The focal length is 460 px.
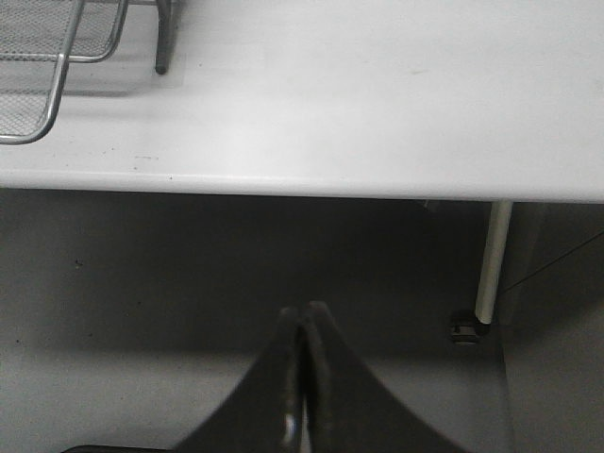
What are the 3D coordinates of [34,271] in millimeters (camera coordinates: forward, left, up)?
(1152, 650, -137)

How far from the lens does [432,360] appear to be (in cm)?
107.6

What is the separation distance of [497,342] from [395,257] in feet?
0.97

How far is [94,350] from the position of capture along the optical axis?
1.08m

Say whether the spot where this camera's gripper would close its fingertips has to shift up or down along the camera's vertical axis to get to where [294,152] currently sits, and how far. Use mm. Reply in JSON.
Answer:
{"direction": "up", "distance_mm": 88}

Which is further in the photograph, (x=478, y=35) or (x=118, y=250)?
(x=118, y=250)

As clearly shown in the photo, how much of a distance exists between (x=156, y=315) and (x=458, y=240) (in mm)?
772

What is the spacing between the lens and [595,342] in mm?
619

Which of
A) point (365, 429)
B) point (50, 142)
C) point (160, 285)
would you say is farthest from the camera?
point (160, 285)

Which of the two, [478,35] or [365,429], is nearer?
[365,429]

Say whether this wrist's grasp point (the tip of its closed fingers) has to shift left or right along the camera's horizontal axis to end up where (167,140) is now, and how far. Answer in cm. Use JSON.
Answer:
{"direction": "left", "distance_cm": 11.9}

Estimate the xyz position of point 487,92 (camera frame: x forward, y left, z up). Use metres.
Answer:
(0.437, -0.176, 0.115)

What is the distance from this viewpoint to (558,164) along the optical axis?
1.336 feet

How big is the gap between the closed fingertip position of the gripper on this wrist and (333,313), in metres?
1.03

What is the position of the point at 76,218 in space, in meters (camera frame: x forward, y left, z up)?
(1.208, 0.573, -0.007)

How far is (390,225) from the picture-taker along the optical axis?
47.52 inches

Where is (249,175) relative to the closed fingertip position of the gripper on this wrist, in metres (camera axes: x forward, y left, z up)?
(0.283, 0.046, 0.067)

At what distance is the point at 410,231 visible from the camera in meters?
1.20

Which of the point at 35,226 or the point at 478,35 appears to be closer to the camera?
the point at 478,35

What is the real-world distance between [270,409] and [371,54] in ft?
1.42

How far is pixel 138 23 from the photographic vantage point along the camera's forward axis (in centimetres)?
46.5

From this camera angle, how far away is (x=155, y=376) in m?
1.06

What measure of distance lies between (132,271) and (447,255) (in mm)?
789

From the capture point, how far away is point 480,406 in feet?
3.39

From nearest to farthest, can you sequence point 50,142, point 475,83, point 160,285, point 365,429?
point 365,429 → point 50,142 → point 475,83 → point 160,285

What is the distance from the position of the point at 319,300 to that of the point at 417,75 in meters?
0.77

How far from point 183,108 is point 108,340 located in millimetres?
839
